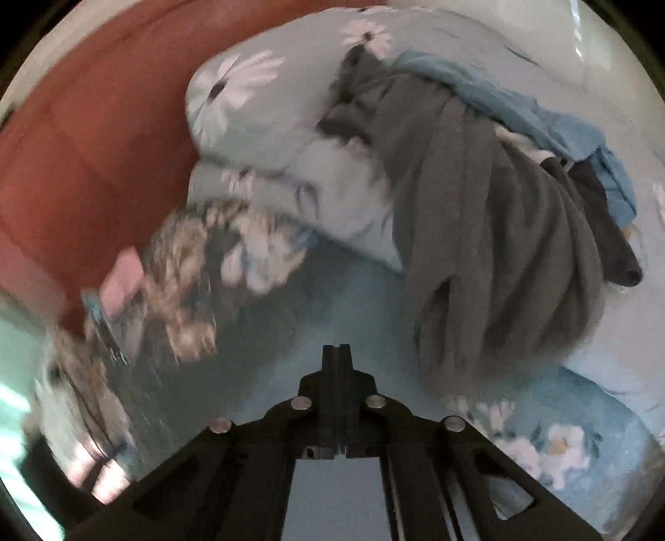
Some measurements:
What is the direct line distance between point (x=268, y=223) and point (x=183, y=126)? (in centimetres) Looks like 38.5 centimetres.
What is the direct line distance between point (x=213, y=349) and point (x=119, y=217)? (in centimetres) Looks like 44.3 centimetres.
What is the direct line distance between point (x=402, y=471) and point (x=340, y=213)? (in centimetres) Looks like 30.2 centimetres.
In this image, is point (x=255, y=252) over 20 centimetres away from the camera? yes
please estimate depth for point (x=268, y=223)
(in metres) Estimated at 0.444 metres.
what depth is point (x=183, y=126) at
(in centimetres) Approximately 47.3 centimetres.
